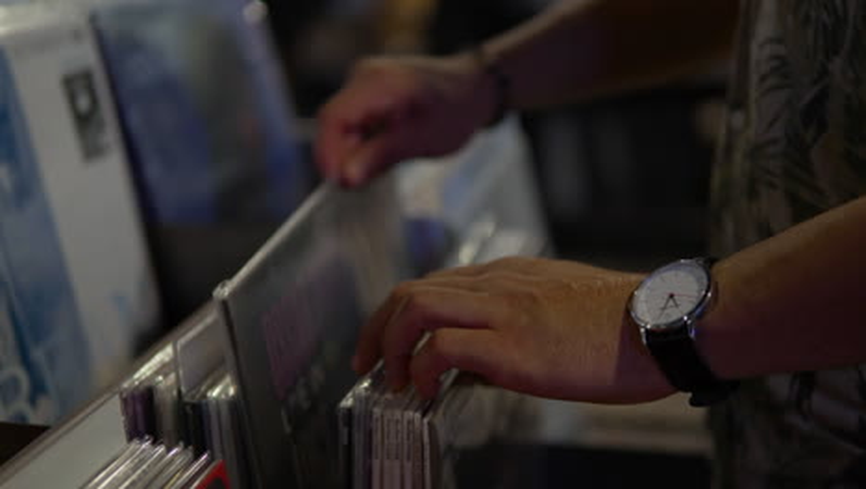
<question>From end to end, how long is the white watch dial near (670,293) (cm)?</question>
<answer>4</answer>
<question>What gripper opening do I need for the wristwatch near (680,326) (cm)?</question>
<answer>3</answer>
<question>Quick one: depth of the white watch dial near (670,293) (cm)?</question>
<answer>72</answer>
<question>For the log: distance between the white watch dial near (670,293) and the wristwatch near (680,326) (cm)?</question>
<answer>2</answer>
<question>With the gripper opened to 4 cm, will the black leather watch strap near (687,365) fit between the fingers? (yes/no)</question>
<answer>Yes.</answer>
